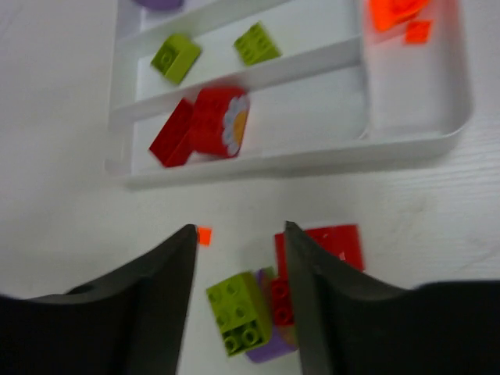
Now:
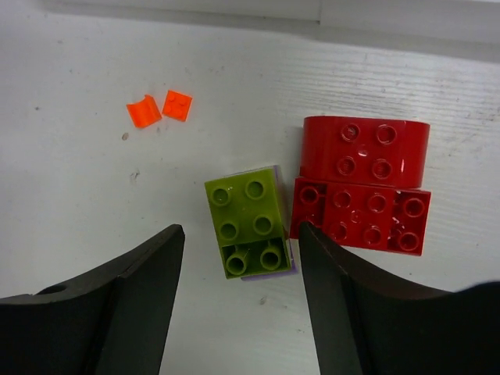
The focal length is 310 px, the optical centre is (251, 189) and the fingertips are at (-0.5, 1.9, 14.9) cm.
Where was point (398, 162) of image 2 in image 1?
[339, 254]
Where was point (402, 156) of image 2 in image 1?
[342, 249]
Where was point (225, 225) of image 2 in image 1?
[218, 317]
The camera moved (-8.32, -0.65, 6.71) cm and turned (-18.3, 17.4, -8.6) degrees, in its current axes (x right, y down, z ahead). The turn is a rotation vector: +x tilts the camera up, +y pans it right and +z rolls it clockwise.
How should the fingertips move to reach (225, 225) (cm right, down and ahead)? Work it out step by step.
Match in image 1: (218, 317)
Lens distortion: small
Without the rotation = (218, 317) rotated by (18.3, -17.4, 8.6) degrees = (110, 204)
Shift in x = 110 - 225 = -115 px
Pixels from centre = 110 - 251 = -141 px
Depth = (focal length * move right - pixels from centre * move ahead) / shift = (310 * (-8.32) - (-141) * 6.71) / (-115) = (-2579.2 - (-946.11)) / (-115) = -1633.09 / (-115) = 14.2 cm
Right of the camera = (x - centre x) * depth / focal length = (225 - 251) * 14.2 / 310 = -1.2 cm
Down from the camera = (y - centre y) * depth / focal length = (225 - 189) * 14.2 / 310 = 1.6 cm
From the fingertips = (right, down, depth) - fingertips = (-1.2, 1.6, 14.2) - (-0.5, 1.9, 14.9) = (-0.7, -0.3, -0.7) cm
Between the fingers? yes
